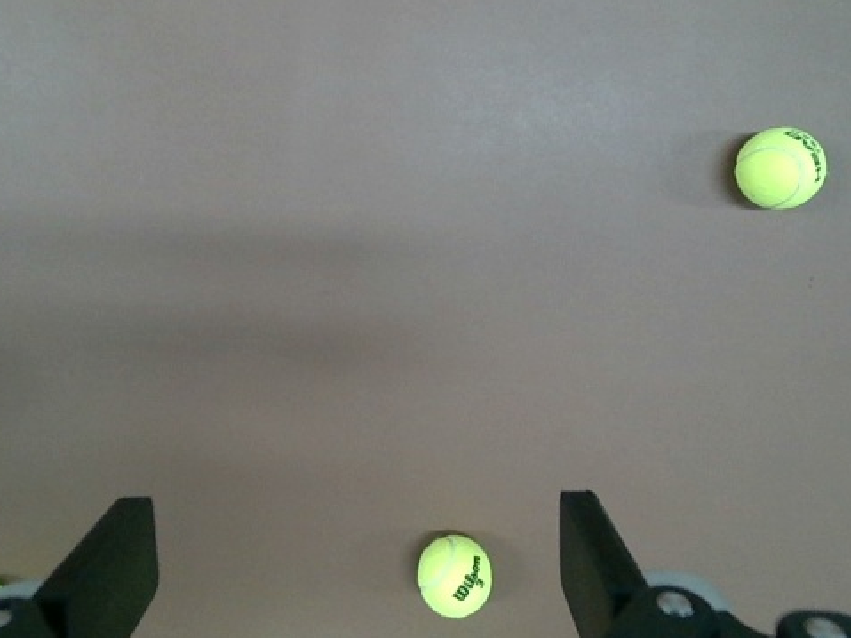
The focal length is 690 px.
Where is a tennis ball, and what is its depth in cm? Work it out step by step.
Location: (453, 574)
Edges: (418, 575), (491, 575)
Size in pixels = 491 - 418 = 73 px
Physical size: about 6.5 cm
Depth = focal length * physical size / size in pixels = 690 * 6.5 / 73 = 61.4 cm
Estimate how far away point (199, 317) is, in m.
0.63
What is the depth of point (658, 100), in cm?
59.2
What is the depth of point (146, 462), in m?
0.66
